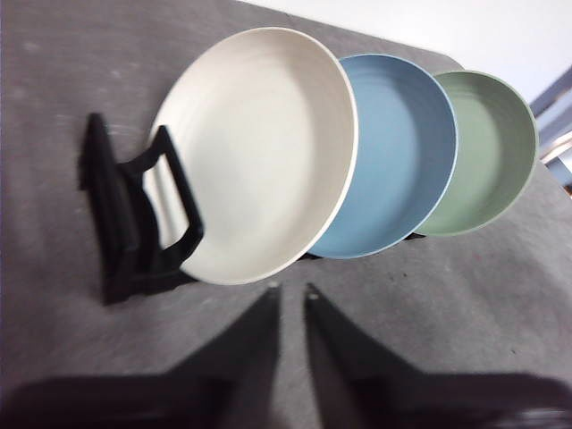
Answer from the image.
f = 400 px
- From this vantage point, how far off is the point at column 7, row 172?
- 0.329 metres
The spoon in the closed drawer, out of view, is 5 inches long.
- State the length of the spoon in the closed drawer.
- 5 inches
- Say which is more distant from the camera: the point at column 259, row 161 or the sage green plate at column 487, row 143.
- the sage green plate
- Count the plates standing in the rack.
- There are three plates in the rack.
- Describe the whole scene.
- Three plates, one cream, one blue and one green, stand in a row in a black rack on a dark grey surface. The dark, blurry tips of a gripper show at the bottom edge of the photo.
